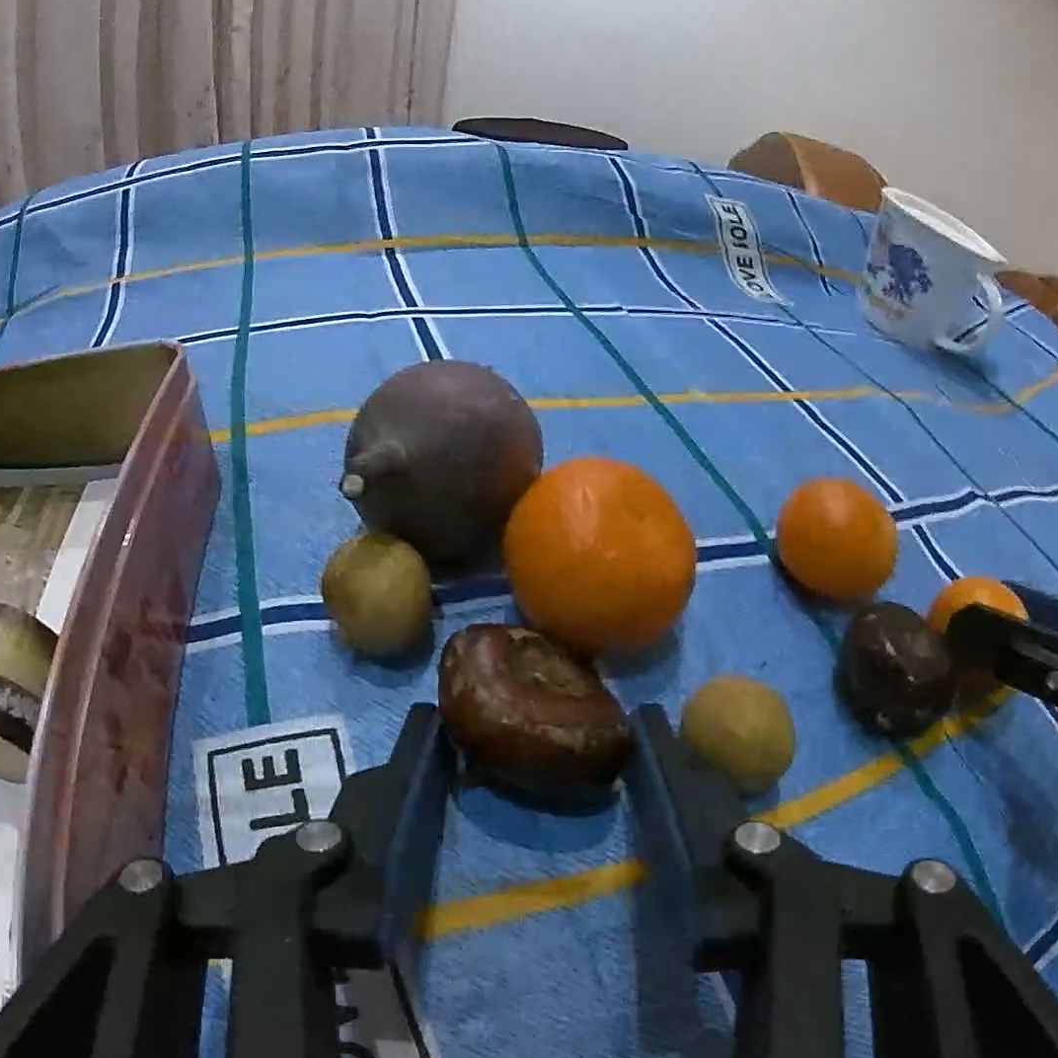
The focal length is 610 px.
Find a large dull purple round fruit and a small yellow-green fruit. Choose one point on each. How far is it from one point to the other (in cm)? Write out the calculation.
Large dull purple round fruit: pixel (445, 444), depth: about 13.3 cm
Small yellow-green fruit: pixel (374, 577), depth: about 12.9 cm
Gap in the image plane: about 3.3 cm
Depth gap = 13.3 - 12.9 = 0.4 cm
Straight-line distance = sqrt(gap in the image plane^2 + depth gap^2) = sqrt(3.3^2 + 0.4^2) = 3.3 cm
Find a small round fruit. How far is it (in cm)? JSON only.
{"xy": [735, 720], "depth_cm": 12.0}
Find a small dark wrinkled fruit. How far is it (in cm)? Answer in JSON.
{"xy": [895, 662], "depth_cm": 13.5}
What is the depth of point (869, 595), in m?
0.166
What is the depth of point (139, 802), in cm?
9.6
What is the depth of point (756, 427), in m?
0.229
